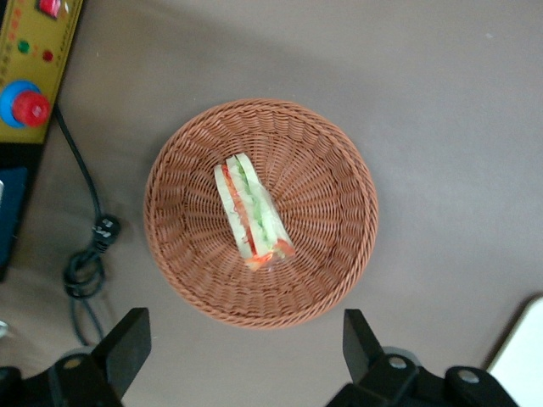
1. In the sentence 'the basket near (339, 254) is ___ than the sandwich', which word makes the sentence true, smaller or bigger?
Bigger.
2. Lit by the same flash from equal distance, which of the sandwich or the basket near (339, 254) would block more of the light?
The basket.
